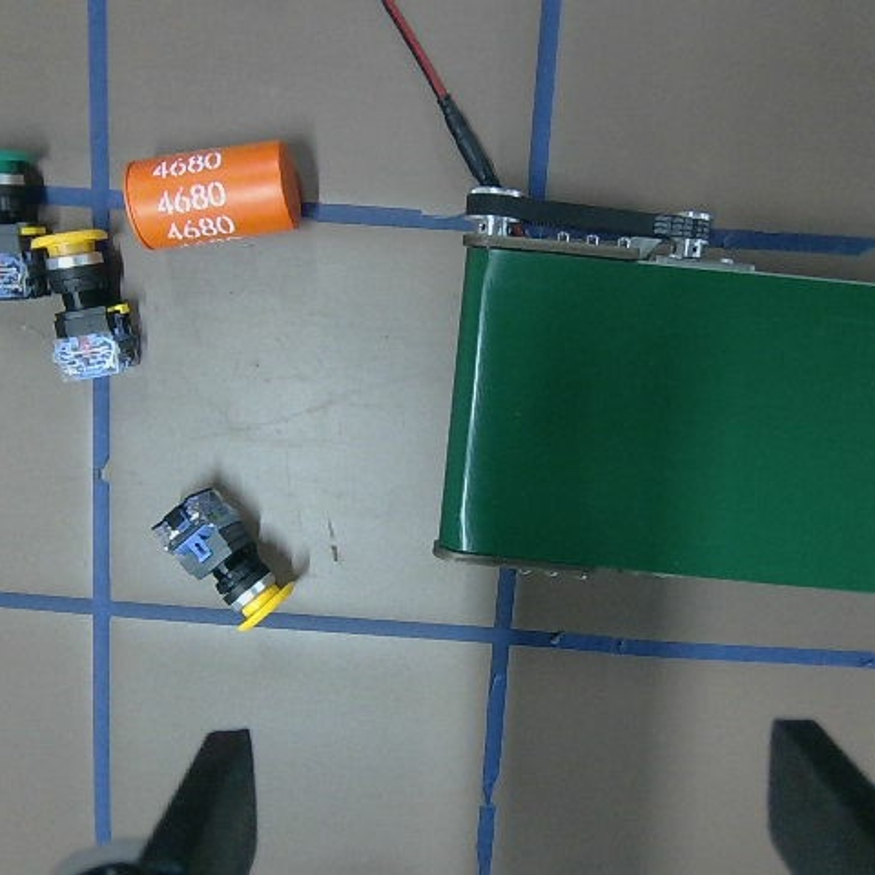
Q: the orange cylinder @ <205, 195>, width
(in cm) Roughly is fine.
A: 4
